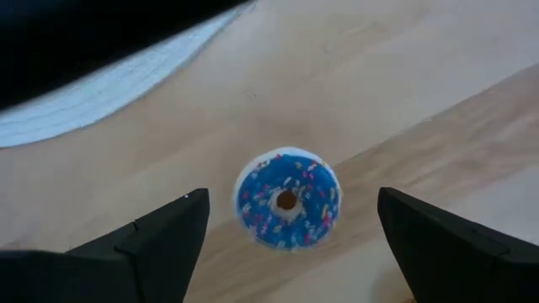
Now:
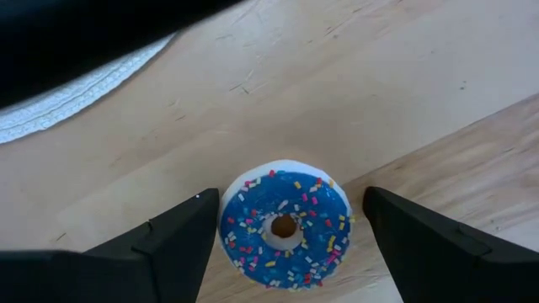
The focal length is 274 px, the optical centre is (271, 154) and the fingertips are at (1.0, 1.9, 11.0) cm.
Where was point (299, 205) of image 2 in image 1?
[300, 180]
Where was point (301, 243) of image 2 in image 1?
[301, 211]
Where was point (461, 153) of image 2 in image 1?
[419, 143]
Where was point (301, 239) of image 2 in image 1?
[300, 208]
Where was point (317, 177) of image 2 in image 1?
[313, 159]
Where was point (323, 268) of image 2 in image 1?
[319, 229]
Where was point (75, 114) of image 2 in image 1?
[108, 114]
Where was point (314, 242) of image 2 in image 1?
[312, 209]
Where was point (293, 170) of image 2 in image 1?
[295, 154]
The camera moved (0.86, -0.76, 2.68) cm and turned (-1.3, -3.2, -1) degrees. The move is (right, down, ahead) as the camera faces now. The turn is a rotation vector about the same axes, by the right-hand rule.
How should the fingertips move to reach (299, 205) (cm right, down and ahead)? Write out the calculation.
Match in image 1: (300, 180)
Lens distortion: small
With the camera's turn undone = (300, 180) rotated by (1.3, 3.2, 1) degrees = (315, 175)
Parallax in y = 175 − 205 = -30 px
Pixels from centre = 175 − 154 = 21 px
Depth = (focal length × move down − pixels from centre × move ahead) ÷ parallax = (274 × (-0.76) − 21 × 2.68) ÷ (-30) = (-208.24 − 56.28) ÷ (-30) = -264.52 ÷ (-30) = 8.8 cm
Right of the camera = (x − centre x) × depth ÷ focal length = (299 − 271) × 8.8 ÷ 274 = 0.9 cm
Down from the camera = (y − centre y) × depth ÷ focal length = (205 − 154) × 8.8 ÷ 274 = 1.6 cm
Offset = (right, down, depth) − fingertips = (0.9, 1.6, 8.8) − (1.0, 1.9, 11.0) = (-0.1, -0.3, -2.2) cm
Would the fingertips close on that exact spot? yes
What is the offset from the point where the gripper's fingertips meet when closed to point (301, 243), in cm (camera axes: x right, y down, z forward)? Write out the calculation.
Match in image 1: (301, 211)
Lens distortion: small
With the camera's turn undone = (301, 211) rotated by (1.3, 3.2, 1) degrees = (315, 206)
Parallax in y = 206 − 243 = -37 px
Pixels from centre = 206 − 154 = 52 px
Depth = (focal length × move down − pixels from centre × move ahead) ÷ parallax = (274 × (-0.76) − 52 × 2.68) ÷ (-37) = (-208.24 − 139.36) ÷ (-37) = -347.6 ÷ (-37) = 9.4 cm
Right of the camera = (x − centre x) × depth ÷ focal length = (301 − 271) × 9.4 ÷ 274 = 1.0 cm
Down from the camera = (y − centre y) × depth ÷ focal length = (243 − 154) × 9.4 ÷ 274 = 3.1 cm
Offset = (right, down, depth) − fingertips = (1.0, 3.1, 9.4) − (1.0, 1.9, 11.0) = (0.0, 1.2, -1.6) cm
Would the fingertips close on that exact spot? yes
